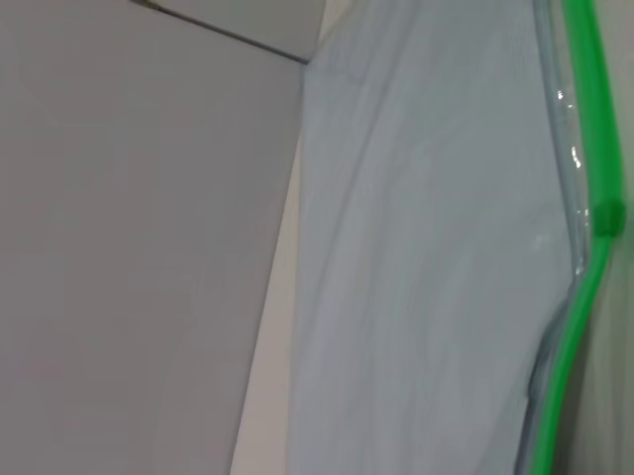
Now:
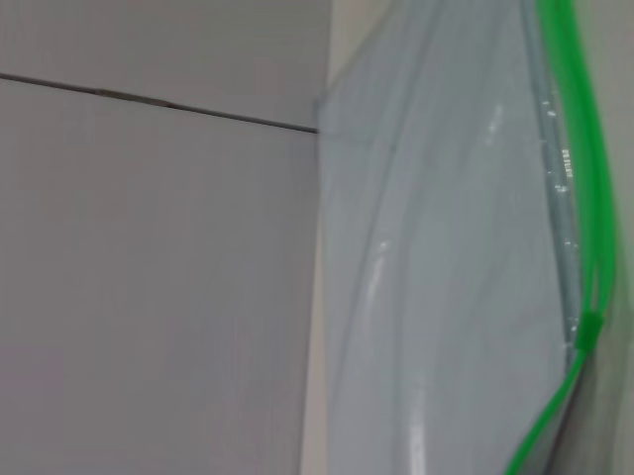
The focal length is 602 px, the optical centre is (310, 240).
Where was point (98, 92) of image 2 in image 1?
out of view
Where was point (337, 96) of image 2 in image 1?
[332, 30]
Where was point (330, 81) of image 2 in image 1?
[327, 14]
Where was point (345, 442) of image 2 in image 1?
[291, 362]
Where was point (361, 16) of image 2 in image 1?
out of view
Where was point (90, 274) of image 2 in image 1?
[63, 170]
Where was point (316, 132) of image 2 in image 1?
[305, 63]
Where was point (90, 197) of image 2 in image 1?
[72, 92]
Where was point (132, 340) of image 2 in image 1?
[98, 241]
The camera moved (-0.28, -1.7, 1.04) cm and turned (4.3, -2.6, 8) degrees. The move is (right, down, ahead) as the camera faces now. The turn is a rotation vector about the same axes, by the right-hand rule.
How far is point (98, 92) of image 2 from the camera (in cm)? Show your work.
In image 1: out of view, so can't triangulate
Depth ~ 40.4 cm
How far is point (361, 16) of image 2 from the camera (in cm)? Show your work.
In image 1: out of view, so can't triangulate
Depth ~ 42.3 cm
